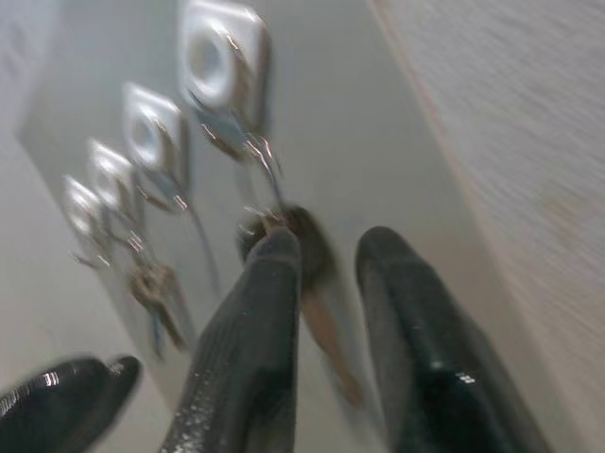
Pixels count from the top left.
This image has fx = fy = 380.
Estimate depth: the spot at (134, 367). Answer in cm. approx. 22.1 centimetres
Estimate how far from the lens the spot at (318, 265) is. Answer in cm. approx. 14.7 centimetres
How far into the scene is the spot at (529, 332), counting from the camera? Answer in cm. approx. 11.1 centimetres
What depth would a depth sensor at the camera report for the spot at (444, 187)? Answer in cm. approx. 11.0 centimetres
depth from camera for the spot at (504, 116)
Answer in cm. approx. 9.6 centimetres
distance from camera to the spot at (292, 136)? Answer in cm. approx. 13.3 centimetres
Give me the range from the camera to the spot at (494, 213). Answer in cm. approx. 10.5 centimetres
